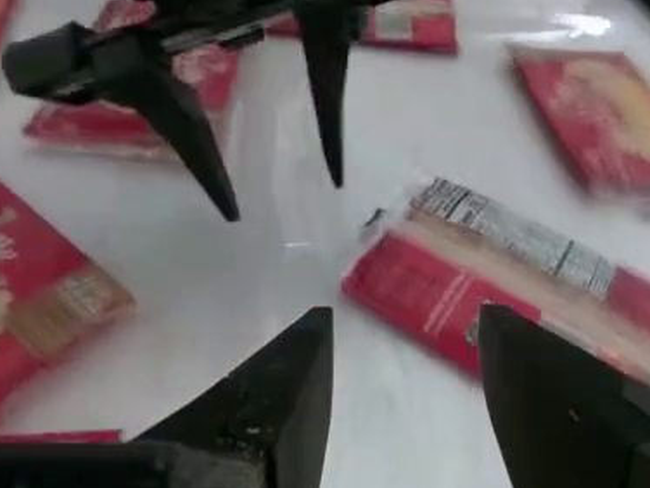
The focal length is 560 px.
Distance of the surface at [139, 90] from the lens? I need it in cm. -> 22.5 cm.
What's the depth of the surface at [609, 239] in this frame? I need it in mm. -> 308 mm.
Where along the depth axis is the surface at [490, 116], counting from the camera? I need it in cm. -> 37.8 cm.
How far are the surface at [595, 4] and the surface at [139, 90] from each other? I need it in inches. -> 19.0 in.
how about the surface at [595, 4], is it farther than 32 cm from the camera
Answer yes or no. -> Yes.
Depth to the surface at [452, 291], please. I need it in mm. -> 253 mm.
